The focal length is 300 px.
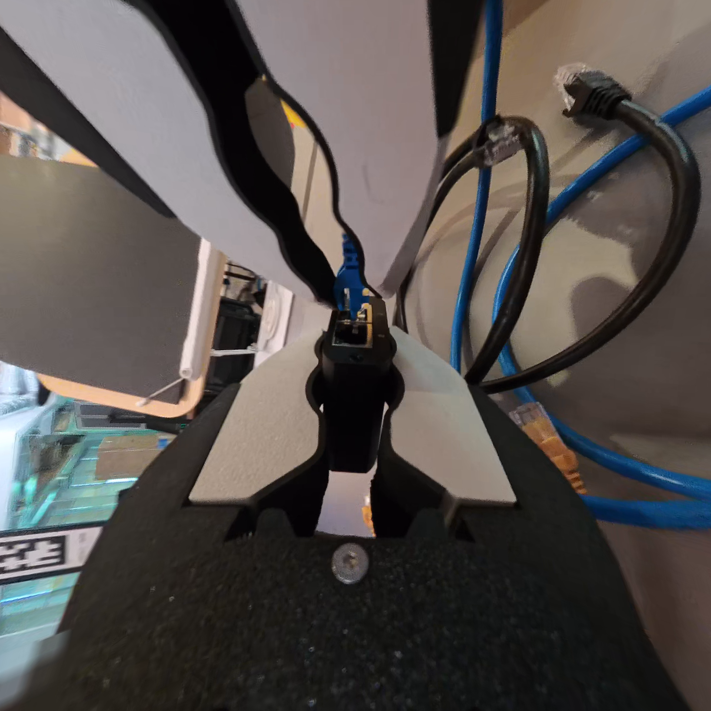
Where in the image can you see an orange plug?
[546,446]

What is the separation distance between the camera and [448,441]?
7.5 cm

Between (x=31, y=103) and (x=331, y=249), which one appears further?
(x=331, y=249)

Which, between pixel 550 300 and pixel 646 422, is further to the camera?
pixel 550 300

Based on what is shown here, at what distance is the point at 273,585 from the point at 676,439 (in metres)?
0.136

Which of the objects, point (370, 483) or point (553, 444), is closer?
point (553, 444)

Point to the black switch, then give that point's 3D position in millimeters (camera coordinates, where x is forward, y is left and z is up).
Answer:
(352,388), at (93, 1, -10)

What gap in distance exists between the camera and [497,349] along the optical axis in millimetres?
100

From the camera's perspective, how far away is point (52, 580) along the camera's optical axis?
4775mm

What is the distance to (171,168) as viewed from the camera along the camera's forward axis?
65 mm

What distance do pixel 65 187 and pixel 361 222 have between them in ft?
1.787

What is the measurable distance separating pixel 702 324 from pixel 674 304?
0.010 m

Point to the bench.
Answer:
(634, 346)

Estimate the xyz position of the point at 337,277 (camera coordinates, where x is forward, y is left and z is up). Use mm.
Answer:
(101, 6, 27)

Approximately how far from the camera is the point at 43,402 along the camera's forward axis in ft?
9.805

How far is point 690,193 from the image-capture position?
96 mm

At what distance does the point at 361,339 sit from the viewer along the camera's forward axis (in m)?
0.102

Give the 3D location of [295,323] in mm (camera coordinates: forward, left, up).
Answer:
(455, 91, 49)

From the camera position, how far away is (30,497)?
462.3 centimetres

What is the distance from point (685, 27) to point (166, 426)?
324.3cm
